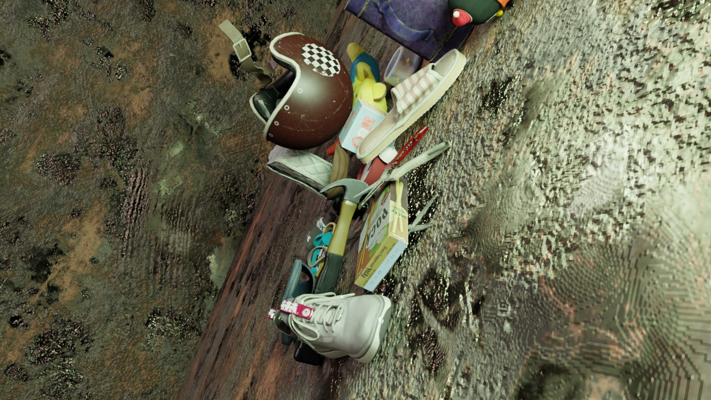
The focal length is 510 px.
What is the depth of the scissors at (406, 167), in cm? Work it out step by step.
Edge pixels: (357, 205), (450, 142)
Real size parallel to the image plane ≈ 18.0 cm
Size in the image = √((450 - 357)² + (205 - 142)²) = 112 px
Depth = focal length · real size / size in the image = 510 · 18.0 / 112 = 82.0 cm
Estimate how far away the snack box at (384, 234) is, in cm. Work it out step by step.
Edge pixels: (401, 177), (371, 291)
Real size parallel to the image plane ≈ 18.4 cm
Size in the image = √((401 - 371)² + (291 - 177)²) = 118 px
Depth = focal length · real size / size in the image = 510 · 18.4 / 118 = 79.5 cm
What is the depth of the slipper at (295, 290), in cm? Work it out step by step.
Edge pixels: (306, 264), (281, 343)
Real size parallel to the image plane ≈ 16.4 cm
Size in the image = √((306 - 281)² + (343 - 264)²) = 83 px
Depth = focal length · real size / size in the image = 510 · 16.4 / 83 = 100.8 cm
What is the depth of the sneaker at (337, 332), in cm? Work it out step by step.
Edge pixels: (267, 317), (389, 321)
Real size parallel to the image plane ≈ 17.8 cm
Size in the image = √((389 - 267)² + (321 - 317)²) = 122 px
Depth = focal length · real size / size in the image = 510 · 17.8 / 122 = 74.4 cm
